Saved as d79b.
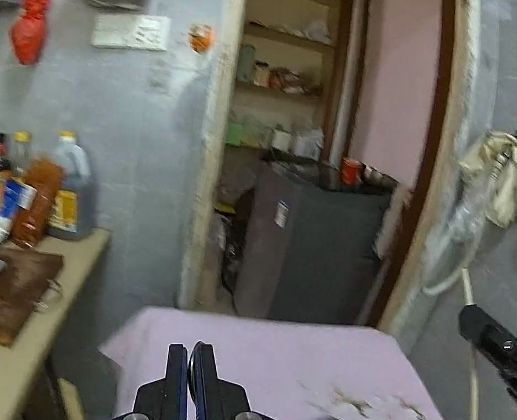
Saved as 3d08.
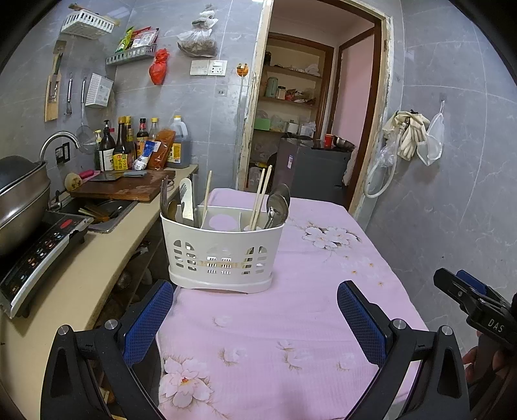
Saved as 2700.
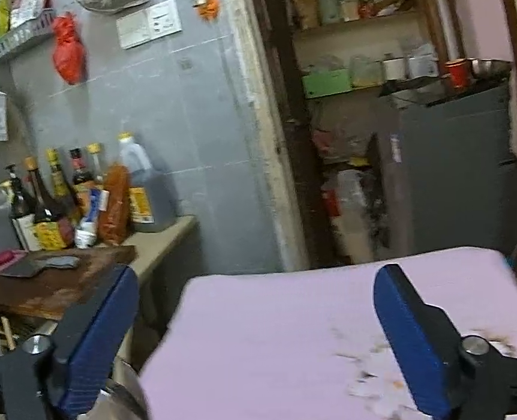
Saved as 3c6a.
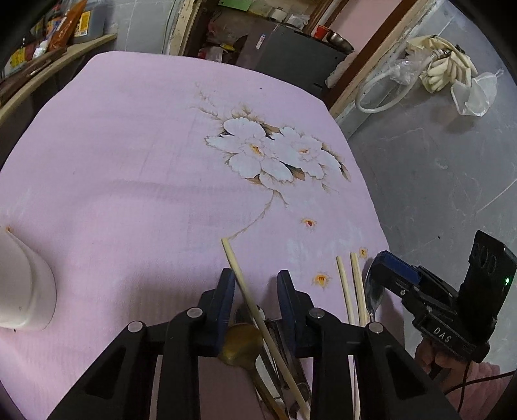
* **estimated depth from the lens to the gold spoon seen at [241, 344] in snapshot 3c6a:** 0.10m
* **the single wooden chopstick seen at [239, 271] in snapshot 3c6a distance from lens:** 0.13m
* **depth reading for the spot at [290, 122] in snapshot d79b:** 2.21m
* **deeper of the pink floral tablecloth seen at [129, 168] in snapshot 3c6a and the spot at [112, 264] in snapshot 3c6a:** the pink floral tablecloth seen at [129, 168] in snapshot 3c6a
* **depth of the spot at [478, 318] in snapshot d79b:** 0.16m
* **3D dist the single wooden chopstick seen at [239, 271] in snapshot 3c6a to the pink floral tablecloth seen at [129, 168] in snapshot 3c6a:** 0.12m
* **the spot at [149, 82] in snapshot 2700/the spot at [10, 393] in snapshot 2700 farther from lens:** the spot at [149, 82] in snapshot 2700
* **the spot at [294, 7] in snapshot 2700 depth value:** 1.84m
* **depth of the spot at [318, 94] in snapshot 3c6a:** 0.98m
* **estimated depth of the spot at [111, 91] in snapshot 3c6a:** 0.16m
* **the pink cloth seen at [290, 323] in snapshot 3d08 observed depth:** 0.28m
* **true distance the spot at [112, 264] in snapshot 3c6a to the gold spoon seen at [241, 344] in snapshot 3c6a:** 0.09m
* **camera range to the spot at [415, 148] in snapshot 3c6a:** 0.50m
